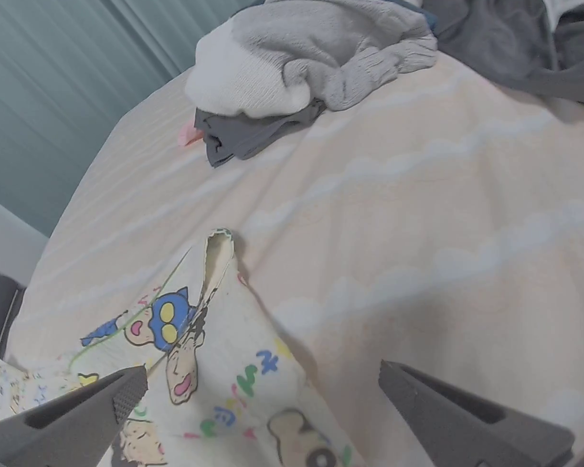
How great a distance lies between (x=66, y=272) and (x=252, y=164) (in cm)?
32.6

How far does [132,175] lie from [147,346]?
1.070ft

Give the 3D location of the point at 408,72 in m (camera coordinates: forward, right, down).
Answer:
(0.216, 0.120, -0.159)

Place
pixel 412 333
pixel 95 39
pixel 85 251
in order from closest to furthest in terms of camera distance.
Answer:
pixel 412 333
pixel 85 251
pixel 95 39

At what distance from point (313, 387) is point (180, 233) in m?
0.163

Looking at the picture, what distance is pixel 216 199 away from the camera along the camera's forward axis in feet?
0.683

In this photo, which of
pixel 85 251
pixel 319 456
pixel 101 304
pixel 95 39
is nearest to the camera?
pixel 319 456

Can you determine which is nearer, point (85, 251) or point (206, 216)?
point (206, 216)

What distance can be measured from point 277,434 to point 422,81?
28.3 centimetres

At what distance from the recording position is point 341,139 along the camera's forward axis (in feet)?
0.626

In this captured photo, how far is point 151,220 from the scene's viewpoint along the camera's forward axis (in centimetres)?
23.7

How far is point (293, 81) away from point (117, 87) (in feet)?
4.368

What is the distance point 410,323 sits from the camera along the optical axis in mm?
100

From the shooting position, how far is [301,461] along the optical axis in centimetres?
7.7

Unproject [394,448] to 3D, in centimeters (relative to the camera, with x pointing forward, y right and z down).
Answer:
(7.3, 4.2, 8.0)

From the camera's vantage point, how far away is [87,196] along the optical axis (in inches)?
17.49

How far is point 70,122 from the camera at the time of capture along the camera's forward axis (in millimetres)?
990

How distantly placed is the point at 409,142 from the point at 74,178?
1.869 m

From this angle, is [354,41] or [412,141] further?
[354,41]

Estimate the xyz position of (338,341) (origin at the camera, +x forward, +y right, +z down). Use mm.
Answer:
(106, 22, 48)

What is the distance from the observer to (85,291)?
0.216 metres

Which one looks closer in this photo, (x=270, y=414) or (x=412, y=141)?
(x=270, y=414)

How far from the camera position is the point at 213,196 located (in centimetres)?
21.2
